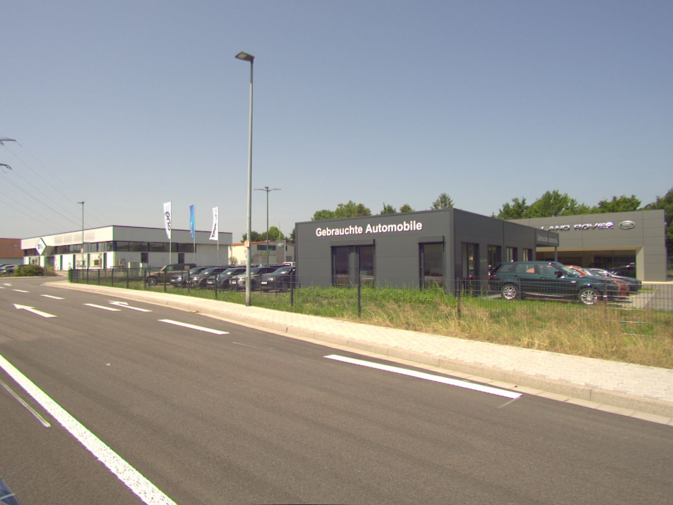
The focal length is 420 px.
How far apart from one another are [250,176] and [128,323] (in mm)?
5828

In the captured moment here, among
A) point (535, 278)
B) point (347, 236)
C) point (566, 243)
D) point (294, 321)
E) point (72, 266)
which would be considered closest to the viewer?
point (294, 321)

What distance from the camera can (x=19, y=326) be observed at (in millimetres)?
10178

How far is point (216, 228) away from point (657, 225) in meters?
43.3

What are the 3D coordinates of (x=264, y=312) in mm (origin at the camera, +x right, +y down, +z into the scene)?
(-2291, 1869, 13218)

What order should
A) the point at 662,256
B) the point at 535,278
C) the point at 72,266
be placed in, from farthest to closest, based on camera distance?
1. the point at 72,266
2. the point at 662,256
3. the point at 535,278

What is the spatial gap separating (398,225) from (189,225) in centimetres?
3067

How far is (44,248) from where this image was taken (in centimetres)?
7281

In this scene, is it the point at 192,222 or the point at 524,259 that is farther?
the point at 192,222

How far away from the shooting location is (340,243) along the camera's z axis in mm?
22778

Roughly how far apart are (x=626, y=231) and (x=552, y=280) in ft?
100

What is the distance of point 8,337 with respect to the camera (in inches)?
336

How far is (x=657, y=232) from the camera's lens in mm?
40790

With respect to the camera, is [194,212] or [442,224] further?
[194,212]

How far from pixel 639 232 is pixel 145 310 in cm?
4432

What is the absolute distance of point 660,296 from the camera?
2619 centimetres

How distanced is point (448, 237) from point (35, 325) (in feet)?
51.6

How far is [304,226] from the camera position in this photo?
24407 mm

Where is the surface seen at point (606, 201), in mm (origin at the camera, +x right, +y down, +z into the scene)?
(47157, -8643, 77464)

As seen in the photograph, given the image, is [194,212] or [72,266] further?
[72,266]

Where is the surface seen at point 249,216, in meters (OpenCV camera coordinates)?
(-2.88, -1.15, 13.69)

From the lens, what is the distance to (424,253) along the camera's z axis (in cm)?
2012

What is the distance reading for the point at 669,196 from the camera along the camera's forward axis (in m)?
73.1
